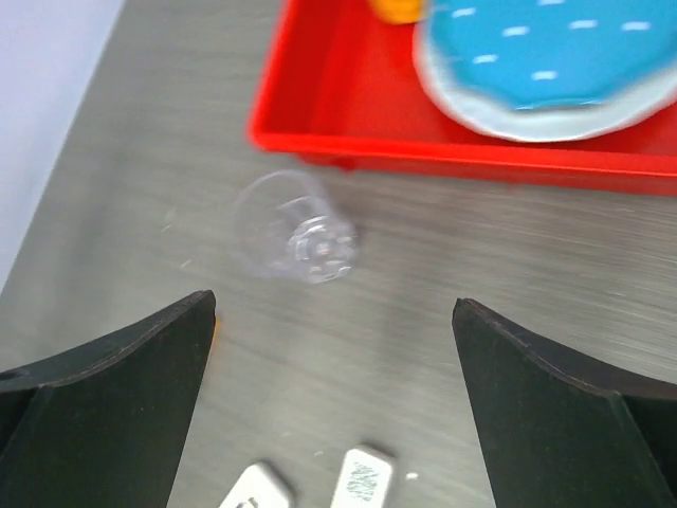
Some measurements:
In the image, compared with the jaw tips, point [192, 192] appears higher.
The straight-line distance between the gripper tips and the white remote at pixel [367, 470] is 223 mm.
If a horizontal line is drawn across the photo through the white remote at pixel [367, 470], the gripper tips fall above it.
